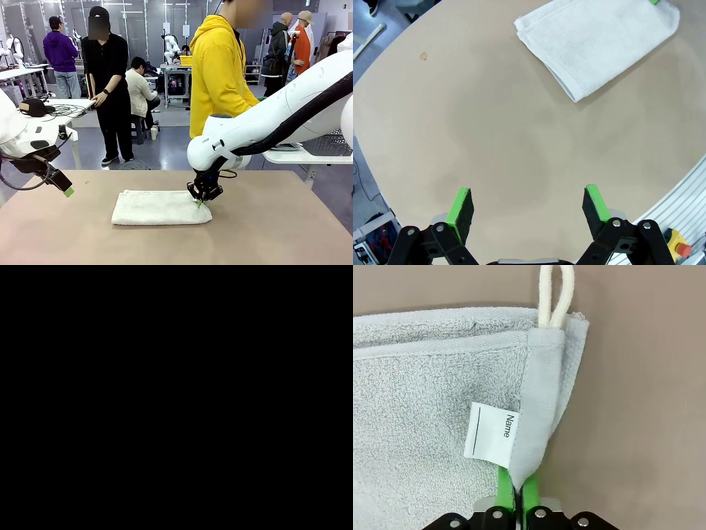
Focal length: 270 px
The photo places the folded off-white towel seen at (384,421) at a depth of 0.15m.
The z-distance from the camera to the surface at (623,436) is 0.15m.
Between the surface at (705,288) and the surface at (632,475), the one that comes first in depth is the surface at (705,288).
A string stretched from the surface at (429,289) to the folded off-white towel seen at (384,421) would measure 0.08m.
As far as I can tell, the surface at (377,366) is 0.14m from the camera.
